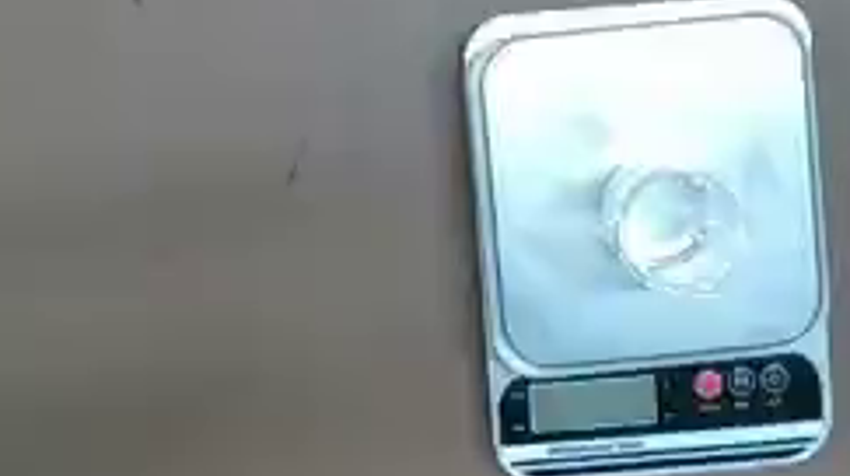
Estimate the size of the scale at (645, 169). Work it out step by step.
Physical span ≈ 20.3 cm
Edges: (633, 8), (667, 469)
Apparent span = √((667 - 633)² + (469 - 8)²) = 462 px
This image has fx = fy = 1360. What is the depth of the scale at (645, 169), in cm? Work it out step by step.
Distance from the camera = focal length · physical span / apparent span = 1360 · 20.3 / 462 = 59.8 cm
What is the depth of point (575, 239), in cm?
57.1
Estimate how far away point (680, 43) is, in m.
0.561
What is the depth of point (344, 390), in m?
0.603
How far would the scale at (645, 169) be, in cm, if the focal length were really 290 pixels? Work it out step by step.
Distance from the camera = focal length · physical span / apparent span = 290 · 20.3 / 462 = 12.7 cm
